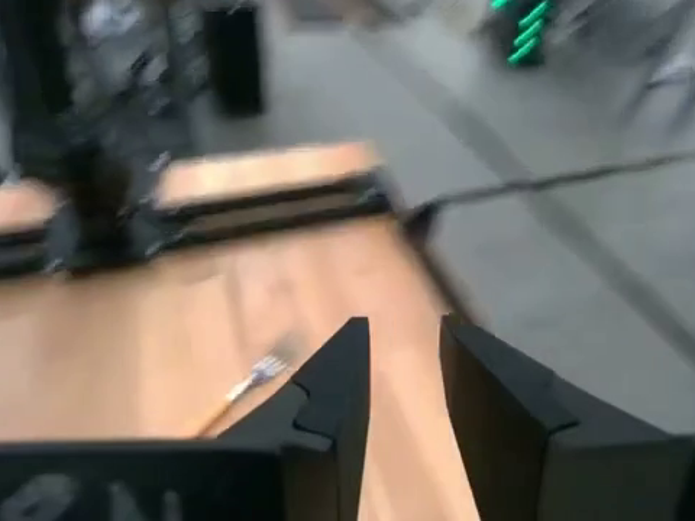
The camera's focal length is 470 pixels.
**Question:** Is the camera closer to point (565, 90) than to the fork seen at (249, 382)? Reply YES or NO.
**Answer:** NO.

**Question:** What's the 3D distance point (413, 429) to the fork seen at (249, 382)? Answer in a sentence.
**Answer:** Going straight from point (413, 429) to the fork seen at (249, 382) covers 0.17 m.

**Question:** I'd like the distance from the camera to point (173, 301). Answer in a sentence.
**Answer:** Seen from the camera, point (173, 301) lies at a depth of 0.54 m.

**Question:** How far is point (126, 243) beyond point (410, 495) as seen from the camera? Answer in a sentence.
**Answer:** The additional distance from the camera to point (126, 243), beyond point (410, 495), is 0.17 m.

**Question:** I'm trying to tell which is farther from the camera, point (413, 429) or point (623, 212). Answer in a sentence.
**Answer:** Looking at point (413, 429) and point (623, 212), the one further back is point (623, 212).

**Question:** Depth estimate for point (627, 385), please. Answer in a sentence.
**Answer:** The z-distance from the camera to point (627, 385) is 1.46 m.

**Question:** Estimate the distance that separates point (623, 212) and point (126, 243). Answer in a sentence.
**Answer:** As the crow flies, point (623, 212) to point (126, 243) is 2.21 m.

